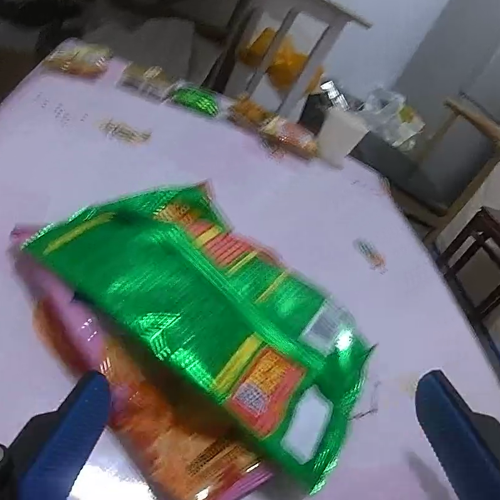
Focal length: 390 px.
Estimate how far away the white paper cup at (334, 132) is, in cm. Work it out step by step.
Physical size ≈ 6.1 cm
Edges: (323, 124), (354, 147)
Size in the image = √((354 − 323)² + (147 − 124)²) = 39 px
Distance = focal length × physical size ÷ size in the image = 390 × 6.1 ÷ 39 = 61.0 cm
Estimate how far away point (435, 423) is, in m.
0.10
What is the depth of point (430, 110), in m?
1.70
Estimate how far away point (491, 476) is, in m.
0.07
